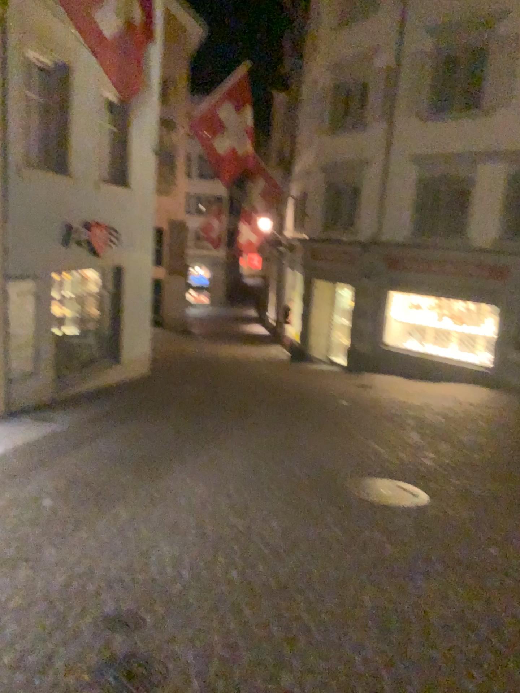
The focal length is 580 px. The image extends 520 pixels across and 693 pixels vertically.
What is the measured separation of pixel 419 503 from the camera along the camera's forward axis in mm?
4855

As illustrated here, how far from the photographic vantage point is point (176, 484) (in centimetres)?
494

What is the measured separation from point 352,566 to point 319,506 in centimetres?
100

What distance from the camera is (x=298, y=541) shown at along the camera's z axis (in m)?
3.99

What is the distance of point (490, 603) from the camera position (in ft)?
10.8

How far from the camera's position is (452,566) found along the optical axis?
377cm

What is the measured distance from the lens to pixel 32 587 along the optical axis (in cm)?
313

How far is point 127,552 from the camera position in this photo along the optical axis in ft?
12.0

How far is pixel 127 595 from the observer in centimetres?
312

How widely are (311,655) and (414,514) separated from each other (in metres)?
2.20

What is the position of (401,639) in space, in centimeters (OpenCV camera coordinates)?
(70, 147, 285)

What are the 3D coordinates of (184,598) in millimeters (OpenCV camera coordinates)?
(-402, 1394, 3117)

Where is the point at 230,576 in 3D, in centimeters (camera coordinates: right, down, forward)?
(-17, 140, 341)

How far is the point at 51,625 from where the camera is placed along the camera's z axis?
2777mm
